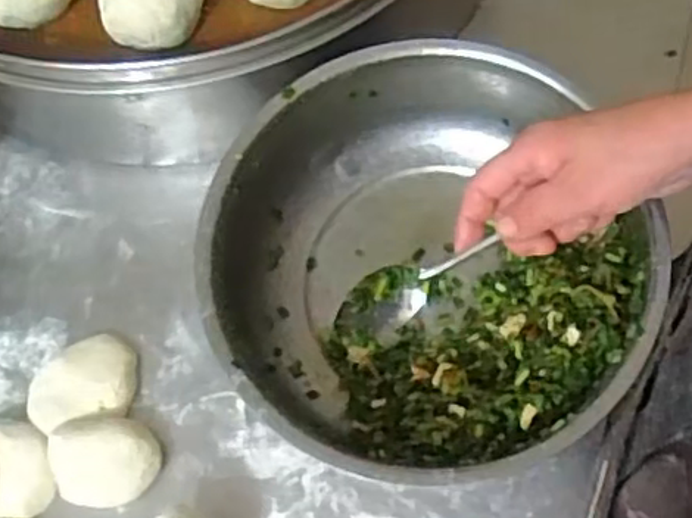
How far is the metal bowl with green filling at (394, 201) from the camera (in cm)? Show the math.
Edges: (196, 264), (670, 264)
Physical size ~ 28.1 cm
Size in pixels = 670 - 196 = 474 px
Focal length ~ 870 px
Distance from the camera = focal length * physical size / size in pixels = 870 * 28.1 / 474 = 51.6 cm
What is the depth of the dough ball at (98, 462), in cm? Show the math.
Edges: (48, 460), (164, 460)
Physical size ~ 6.8 cm
Size in pixels = 164 - 48 = 116 px
Distance from the camera = focal length * physical size / size in pixels = 870 * 6.8 / 116 = 51.0 cm
